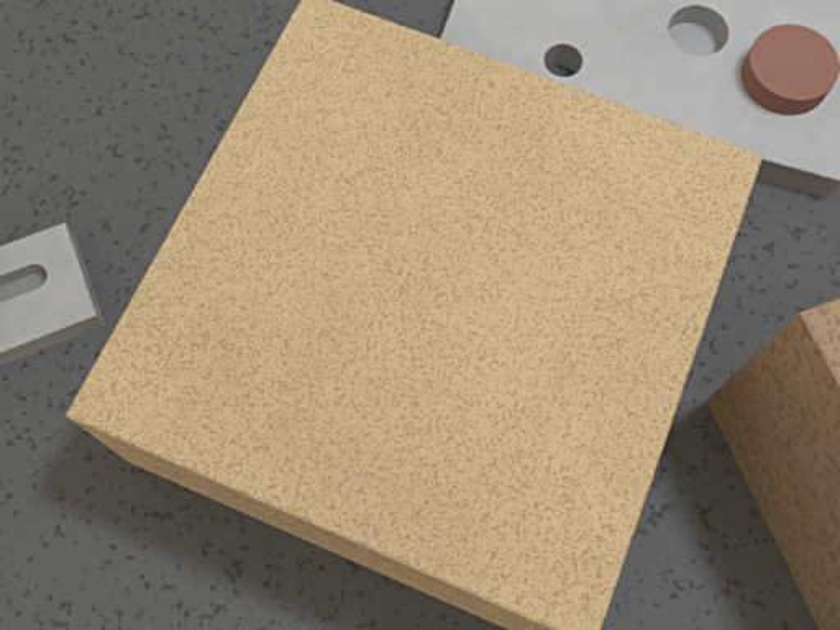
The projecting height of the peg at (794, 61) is 1.1 cm.
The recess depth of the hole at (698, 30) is 1.2 cm.
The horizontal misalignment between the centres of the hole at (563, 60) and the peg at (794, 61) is 8.8 cm.
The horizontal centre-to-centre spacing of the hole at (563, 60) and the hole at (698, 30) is 5.7 cm.
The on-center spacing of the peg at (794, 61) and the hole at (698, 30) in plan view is 3.9 cm.
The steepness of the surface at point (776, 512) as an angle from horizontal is 90°.
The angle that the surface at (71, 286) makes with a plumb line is 90°.
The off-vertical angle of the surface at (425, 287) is 90°.
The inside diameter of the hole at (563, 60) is 1.6 cm.
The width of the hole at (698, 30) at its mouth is 2.5 cm.
